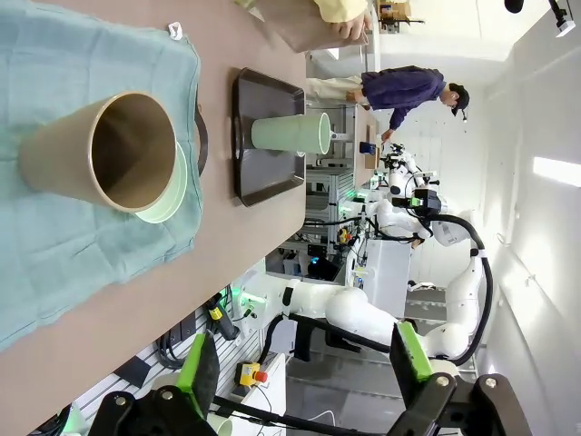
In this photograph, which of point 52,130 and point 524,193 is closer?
point 52,130

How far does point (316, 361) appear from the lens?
13.144 ft

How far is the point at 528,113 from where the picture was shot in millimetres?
2811

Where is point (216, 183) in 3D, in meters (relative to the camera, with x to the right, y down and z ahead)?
(-0.137, -0.074, 0.606)

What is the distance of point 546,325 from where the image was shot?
2.304 meters

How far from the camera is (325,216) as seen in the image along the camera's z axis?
254.0cm

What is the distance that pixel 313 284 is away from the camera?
1007 mm

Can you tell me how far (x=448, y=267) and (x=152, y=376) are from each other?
15.646 feet

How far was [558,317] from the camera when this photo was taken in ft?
6.959

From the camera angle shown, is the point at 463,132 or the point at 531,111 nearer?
the point at 531,111

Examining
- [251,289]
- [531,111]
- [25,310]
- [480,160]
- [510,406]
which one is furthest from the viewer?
[480,160]

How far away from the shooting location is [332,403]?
3.312 metres

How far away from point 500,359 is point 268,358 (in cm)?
353.4

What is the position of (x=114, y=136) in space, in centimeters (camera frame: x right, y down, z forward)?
(-15.9, -7.9, 26.5)

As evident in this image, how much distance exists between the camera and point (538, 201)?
2720 mm

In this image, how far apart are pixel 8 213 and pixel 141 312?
0.835ft

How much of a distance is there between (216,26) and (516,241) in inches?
155.40

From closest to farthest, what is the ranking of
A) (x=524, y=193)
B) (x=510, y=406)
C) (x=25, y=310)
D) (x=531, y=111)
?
1. (x=510, y=406)
2. (x=25, y=310)
3. (x=531, y=111)
4. (x=524, y=193)

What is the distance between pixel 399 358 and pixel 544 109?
363.6 centimetres

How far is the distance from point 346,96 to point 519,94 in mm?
2328

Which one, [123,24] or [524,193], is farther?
[524,193]

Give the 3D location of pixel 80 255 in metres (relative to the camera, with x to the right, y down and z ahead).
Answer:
(-0.237, 0.037, 0.322)

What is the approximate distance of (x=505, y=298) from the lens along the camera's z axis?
3394mm
